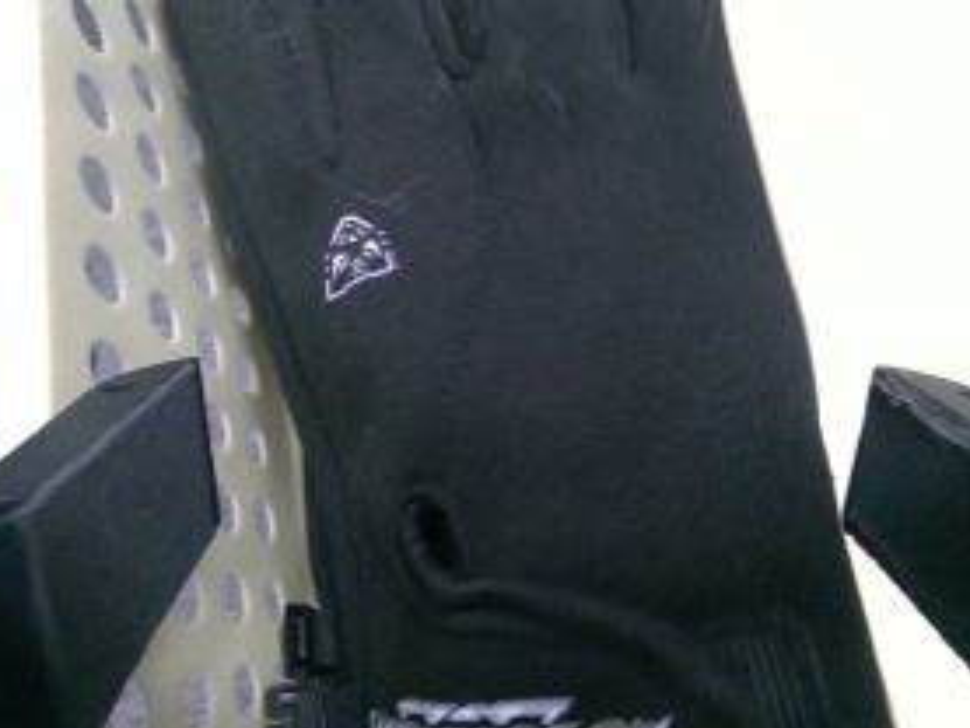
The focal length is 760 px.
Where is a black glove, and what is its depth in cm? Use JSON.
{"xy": [660, 537], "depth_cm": 12.7}
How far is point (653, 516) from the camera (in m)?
0.128
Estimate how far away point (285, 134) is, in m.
0.149
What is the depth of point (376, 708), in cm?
12.3
